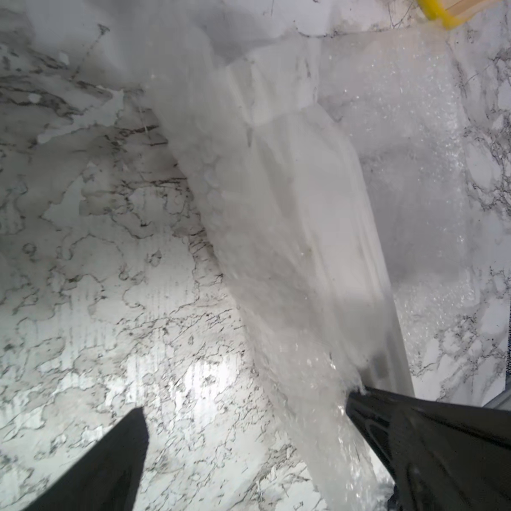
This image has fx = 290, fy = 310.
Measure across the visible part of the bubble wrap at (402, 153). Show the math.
Real size ≈ 31.6 cm
Edges: (373, 32), (445, 327)
Size in pixels = √((445 - 373)² + (327 - 32)²) = 304 px
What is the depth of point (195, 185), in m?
0.167
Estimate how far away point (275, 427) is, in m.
0.223
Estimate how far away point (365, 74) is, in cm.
24.5
